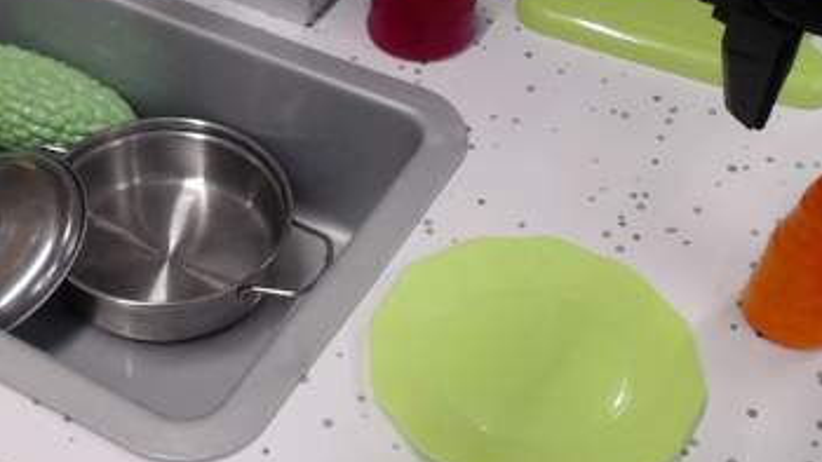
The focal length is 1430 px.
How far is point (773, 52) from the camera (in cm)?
37.0
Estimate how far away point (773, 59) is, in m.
0.372
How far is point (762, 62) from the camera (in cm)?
37.5
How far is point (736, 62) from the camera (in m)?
0.380
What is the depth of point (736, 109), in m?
0.397
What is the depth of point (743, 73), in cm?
38.2
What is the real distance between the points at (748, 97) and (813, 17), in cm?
3.1
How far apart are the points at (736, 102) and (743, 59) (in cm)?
2.0
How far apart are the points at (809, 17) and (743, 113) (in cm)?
3.8
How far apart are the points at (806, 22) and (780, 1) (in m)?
0.011
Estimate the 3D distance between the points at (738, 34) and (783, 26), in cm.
1.2
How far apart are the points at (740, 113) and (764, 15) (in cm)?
4.3
